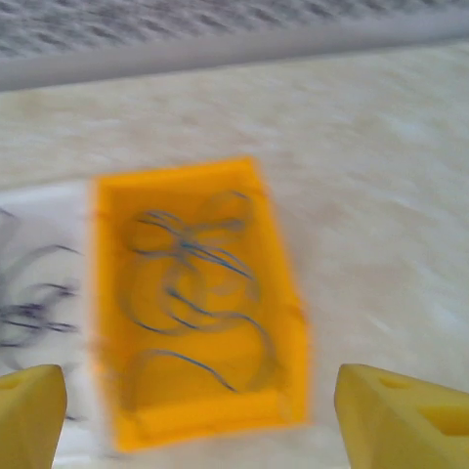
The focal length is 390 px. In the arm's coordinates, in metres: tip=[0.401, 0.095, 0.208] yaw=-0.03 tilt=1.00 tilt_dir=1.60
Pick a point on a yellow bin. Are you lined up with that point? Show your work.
Yellow bin: pixel (108, 322)
Where the gripper would land if lowered vertically: (224, 437)
Gap right in the picture: about -0.065 m
Gap up in the picture: about 0.059 m
Picture right, in the arm's axes = (cos(yaw), sin(yaw)) = (cos(-0.03), sin(-0.03)) = (1.000, -0.030)
Picture up, in the arm's axes = (-sin(yaw), cos(yaw)) = (0.030, 1.000)
Move = gap right * picture right + gap up * picture up = -0.065 * (1.000, -0.030) + 0.059 * (0.030, 1.000) = (-0.063, 0.061) m
New position = tip + move = (0.401, 0.095) + (-0.063, 0.061) = (0.338, 0.156) m
Length of the move = sqrt((-0.063)^2 + 0.061^2) = 0.088 m
Lined up (within 0.02 m)? 0.088 >= 0.02, so no
